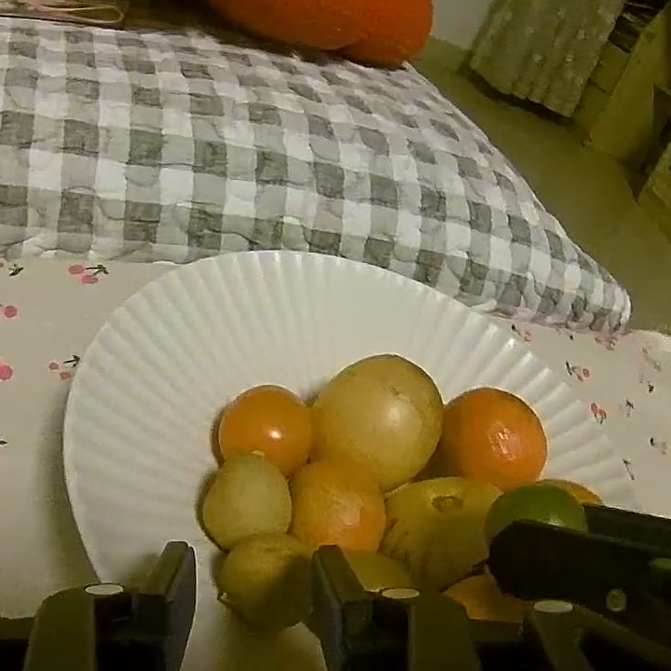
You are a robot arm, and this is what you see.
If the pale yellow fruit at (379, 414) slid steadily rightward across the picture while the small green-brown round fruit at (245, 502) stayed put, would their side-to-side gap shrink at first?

No.

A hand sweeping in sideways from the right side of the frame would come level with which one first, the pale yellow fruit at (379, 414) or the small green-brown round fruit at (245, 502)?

The pale yellow fruit.

